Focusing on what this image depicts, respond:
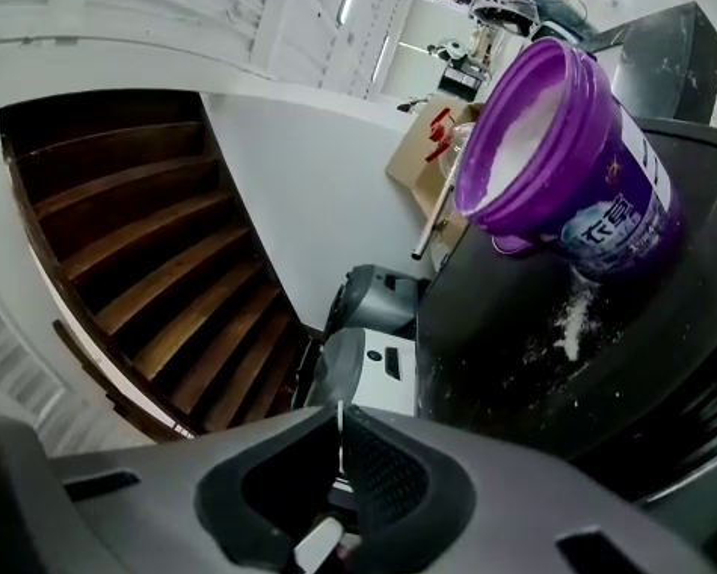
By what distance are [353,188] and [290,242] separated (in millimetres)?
619

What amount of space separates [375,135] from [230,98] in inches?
41.11

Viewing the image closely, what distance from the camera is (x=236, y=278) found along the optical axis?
4.726 ft

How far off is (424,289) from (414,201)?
0.57 m

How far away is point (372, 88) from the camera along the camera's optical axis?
14.713ft

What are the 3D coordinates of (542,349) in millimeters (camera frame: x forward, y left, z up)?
(222, -214, -70)

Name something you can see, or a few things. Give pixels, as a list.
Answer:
- tub [574,191]

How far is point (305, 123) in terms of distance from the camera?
1.26 m

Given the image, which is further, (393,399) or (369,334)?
(369,334)

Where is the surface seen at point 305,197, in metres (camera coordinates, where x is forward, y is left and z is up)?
(1.480, 0.355, 0.618)

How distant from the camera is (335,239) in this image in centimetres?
161.4

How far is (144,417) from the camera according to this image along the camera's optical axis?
3.354 ft

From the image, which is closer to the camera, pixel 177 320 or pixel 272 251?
pixel 177 320

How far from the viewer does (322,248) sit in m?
1.66

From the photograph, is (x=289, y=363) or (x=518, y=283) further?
(x=289, y=363)

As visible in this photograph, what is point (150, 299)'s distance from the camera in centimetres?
82.5

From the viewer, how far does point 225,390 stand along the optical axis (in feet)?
4.12

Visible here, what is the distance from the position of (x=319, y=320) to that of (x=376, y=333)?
121.7 cm
